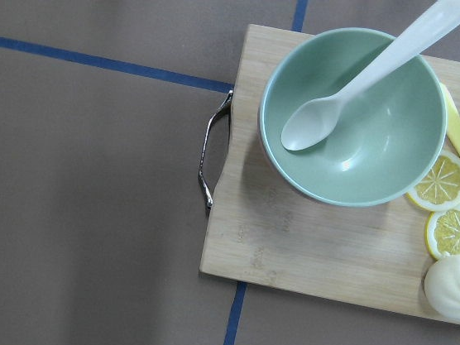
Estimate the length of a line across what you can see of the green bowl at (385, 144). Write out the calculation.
Physical size ≈ 13.5 cm
Opposite edges: (278, 66), (427, 170)
Apparent size = √((427 - 278)² + (170 - 66)²) = 182 px
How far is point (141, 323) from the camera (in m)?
0.368
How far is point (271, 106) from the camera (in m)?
0.308
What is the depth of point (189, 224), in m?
0.369
